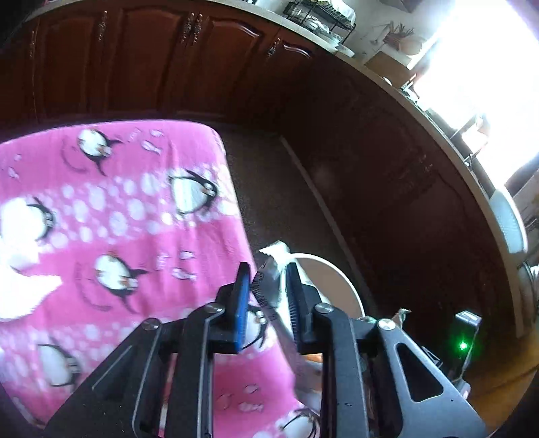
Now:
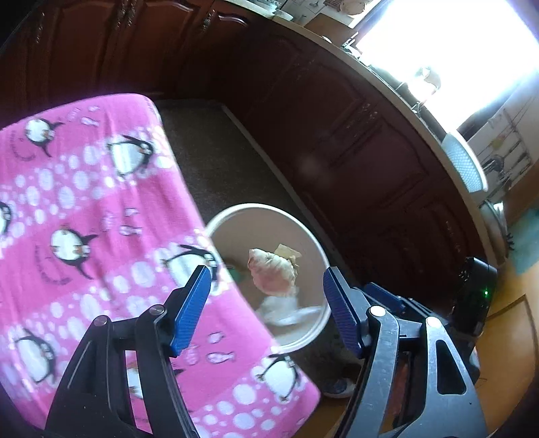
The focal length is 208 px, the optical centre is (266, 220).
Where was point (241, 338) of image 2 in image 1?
[274, 392]
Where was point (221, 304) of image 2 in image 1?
[263, 360]
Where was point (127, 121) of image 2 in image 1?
[192, 155]
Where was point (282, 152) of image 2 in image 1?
[335, 194]
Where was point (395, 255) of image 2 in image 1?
[429, 313]
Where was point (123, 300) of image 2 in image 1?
hidden
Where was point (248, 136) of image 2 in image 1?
[303, 173]
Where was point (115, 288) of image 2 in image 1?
hidden
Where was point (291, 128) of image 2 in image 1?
[348, 171]
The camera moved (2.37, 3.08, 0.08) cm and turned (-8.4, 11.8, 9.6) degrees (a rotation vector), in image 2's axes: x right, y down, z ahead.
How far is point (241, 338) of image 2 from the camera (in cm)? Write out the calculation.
In image 1: (274, 392)
Lens distortion: too large to triangulate
Estimated depth ≈ 17.1 cm
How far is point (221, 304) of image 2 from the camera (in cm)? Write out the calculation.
In image 1: (263, 360)
Lens distortion: too large to triangulate
Estimated depth ≈ 17.9 cm
